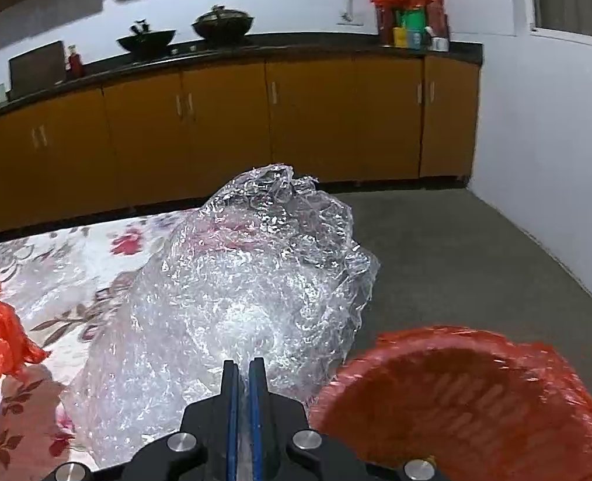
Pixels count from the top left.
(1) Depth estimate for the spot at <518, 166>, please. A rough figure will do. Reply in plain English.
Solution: The distance from the camera to the spot at <518, 166> comes out to 152 centimetres.
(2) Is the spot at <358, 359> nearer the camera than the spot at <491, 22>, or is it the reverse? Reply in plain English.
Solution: In the depth comparison of the spot at <358, 359> and the spot at <491, 22>, the closer one is the spot at <358, 359>.
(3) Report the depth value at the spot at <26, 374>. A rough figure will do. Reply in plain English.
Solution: In this image, the depth of the spot at <26, 374> is roughly 25 centimetres.
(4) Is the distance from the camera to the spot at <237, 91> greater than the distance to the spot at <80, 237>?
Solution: Yep.
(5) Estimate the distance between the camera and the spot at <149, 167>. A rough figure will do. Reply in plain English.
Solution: Relative to the camera, the spot at <149, 167> sits at a depth of 161 centimetres.
